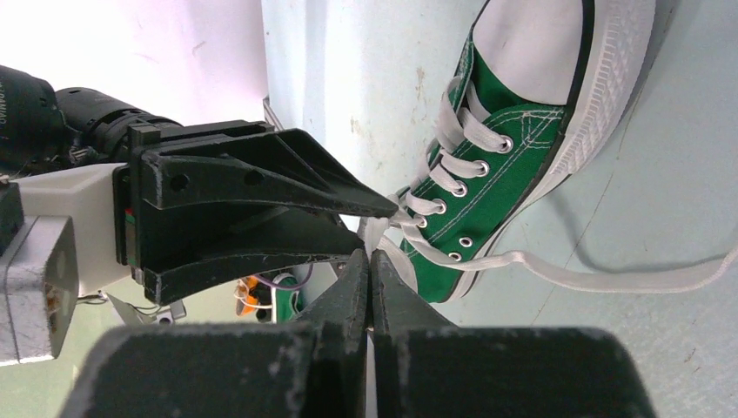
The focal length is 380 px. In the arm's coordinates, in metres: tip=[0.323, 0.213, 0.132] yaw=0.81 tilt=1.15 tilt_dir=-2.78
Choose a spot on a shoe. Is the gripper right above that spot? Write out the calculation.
Shoe: pixel (536, 96)
Spot straight below the gripper: (581, 193)
Gap right in the picture ≈ -0.003 m
Gap up in the picture ≈ 0.054 m
Picture right, in the arm's axes = (cos(yaw), sin(yaw)) = (cos(0.81), sin(0.81)) = (0.689, 0.724)
Picture up, in the arm's axes = (-sin(yaw), cos(yaw)) = (-0.724, 0.689)
Move = gap right × picture right + gap up × picture up = -0.003 × (0.689, 0.724) + 0.054 × (-0.724, 0.689) = (-0.041, 0.035) m
New position = tip + move = (0.323, 0.213) + (-0.041, 0.035) = (0.282, 0.248) m
Length of the move = √((-0.041)² + 0.035²) = 0.054 m
Lined up (within 0.02 m)? 0.054 ≥ 0.02, so no
